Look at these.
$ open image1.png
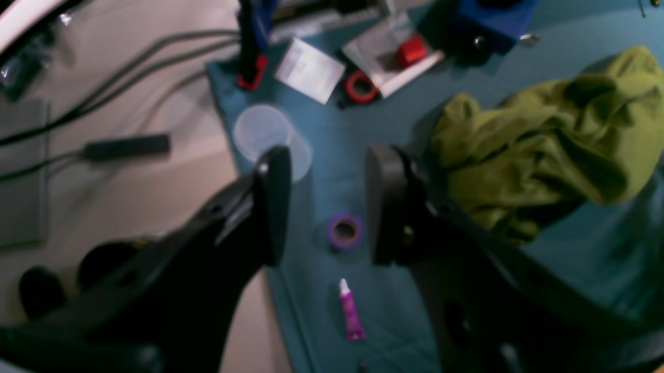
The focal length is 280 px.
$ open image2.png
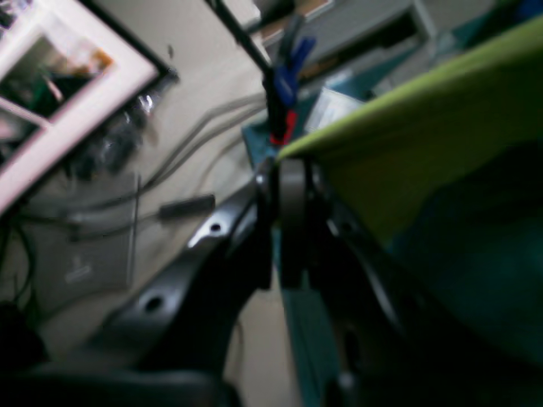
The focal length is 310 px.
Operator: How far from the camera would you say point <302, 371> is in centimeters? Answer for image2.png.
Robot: 40.8
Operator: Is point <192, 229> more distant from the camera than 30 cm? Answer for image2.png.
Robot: yes
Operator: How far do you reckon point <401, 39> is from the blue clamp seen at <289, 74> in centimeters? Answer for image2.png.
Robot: 17.5
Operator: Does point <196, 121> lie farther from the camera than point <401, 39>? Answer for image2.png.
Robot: yes
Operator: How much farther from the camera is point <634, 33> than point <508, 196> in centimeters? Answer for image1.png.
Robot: 10.0
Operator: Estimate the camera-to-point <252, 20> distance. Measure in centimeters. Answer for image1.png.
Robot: 36.9
